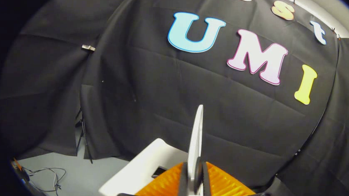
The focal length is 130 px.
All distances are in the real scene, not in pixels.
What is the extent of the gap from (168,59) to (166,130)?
557mm

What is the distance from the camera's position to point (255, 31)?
68.0cm

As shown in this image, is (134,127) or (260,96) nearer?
(260,96)

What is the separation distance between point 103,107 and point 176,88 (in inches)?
27.14

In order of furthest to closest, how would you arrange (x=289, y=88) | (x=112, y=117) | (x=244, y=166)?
(x=112, y=117)
(x=244, y=166)
(x=289, y=88)

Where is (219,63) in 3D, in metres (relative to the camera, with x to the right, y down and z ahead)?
(0.273, -0.256, 0.781)

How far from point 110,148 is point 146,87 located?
81.9 centimetres

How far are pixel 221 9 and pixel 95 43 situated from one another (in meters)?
1.019

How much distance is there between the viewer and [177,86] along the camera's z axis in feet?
2.853

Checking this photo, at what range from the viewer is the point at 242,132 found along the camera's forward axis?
0.788 metres

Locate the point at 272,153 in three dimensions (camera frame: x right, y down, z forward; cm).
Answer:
(73.7, 49.2, 73.4)

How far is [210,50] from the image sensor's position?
0.786m

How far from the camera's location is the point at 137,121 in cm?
98.5

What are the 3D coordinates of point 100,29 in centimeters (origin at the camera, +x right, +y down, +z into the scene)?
(-64.8, -65.7, 82.9)

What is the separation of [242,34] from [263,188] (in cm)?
164.0

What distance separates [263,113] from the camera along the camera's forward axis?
2.404 feet

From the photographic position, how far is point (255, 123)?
2.484 ft

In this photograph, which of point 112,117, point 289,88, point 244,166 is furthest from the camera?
point 112,117

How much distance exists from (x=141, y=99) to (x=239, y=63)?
0.714 metres

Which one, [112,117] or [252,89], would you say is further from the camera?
[112,117]

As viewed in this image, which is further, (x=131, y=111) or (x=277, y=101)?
(x=131, y=111)

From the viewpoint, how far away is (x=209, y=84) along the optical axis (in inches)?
32.04

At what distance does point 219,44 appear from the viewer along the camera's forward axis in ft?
2.511
